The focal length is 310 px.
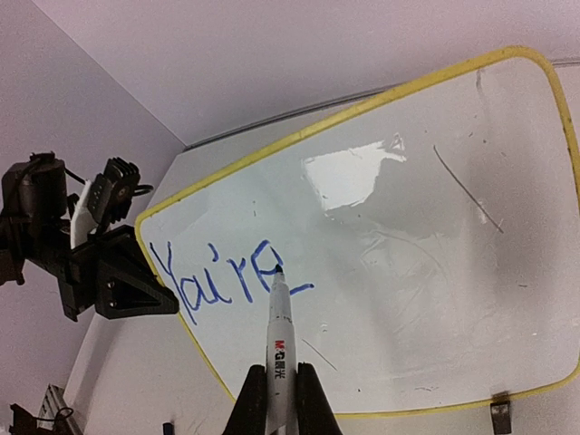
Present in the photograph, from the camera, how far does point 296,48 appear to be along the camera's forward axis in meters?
0.493

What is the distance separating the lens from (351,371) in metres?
0.200

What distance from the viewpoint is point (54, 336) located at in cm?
56.0

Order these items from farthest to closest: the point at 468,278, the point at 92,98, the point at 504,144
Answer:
the point at 92,98
the point at 468,278
the point at 504,144

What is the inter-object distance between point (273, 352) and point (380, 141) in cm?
11.0

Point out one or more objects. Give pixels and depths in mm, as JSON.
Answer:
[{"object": "white marker", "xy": [279, 349], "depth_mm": 97}]

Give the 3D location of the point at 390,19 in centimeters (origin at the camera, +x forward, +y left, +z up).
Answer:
(38.8, -16.2, 30.3)

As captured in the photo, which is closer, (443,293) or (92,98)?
(443,293)

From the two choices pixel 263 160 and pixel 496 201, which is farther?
pixel 263 160

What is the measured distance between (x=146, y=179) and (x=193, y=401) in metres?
0.615

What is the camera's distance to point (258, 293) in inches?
8.19

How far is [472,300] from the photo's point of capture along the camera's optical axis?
5.98 inches

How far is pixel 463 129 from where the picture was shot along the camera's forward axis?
0.128 m

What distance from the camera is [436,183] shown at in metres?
0.143

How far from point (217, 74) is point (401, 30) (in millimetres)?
381

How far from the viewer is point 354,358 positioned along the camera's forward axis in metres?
0.195

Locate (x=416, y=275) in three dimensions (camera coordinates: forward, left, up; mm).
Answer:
(161, -74, -31)

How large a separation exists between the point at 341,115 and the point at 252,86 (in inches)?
20.20
